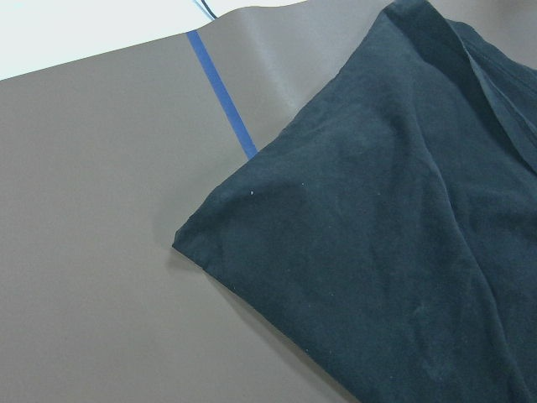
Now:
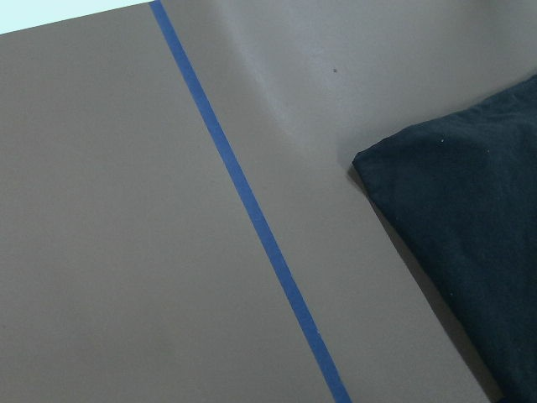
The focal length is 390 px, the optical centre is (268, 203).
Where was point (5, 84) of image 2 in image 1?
[56, 116]
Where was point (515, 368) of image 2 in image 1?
out of view
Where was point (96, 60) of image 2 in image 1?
[138, 90]
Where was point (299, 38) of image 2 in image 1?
[326, 62]
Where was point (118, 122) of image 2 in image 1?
[161, 148]
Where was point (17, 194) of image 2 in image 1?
[71, 219]
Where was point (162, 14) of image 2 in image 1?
[197, 44]
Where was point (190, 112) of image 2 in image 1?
[227, 137]
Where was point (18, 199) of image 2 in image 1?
[73, 224]
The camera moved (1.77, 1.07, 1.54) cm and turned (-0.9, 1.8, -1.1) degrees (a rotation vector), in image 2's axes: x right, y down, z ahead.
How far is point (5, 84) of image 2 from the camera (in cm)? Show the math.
In image 1: (56, 116)
Lens distortion: small
Without the rotation = (56, 116) rotated by (0.9, -1.8, 1.1) degrees = (41, 104)
Parallax in x = 41 − 5 = 36 px
Pixels from centre = 41 − 268 = -227 px
Depth = (focal length × move right − pixels from centre × move ahead) / parallax = (390 × 1.77 − (-227) × 1.54) / 36 = (690.3 − (-349.58)) / 36 = 1039.88 / 36 = 28.9 cm
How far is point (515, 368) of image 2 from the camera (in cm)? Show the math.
In image 1: out of view, so can't triangulate
Depth ≈ 26.5 cm
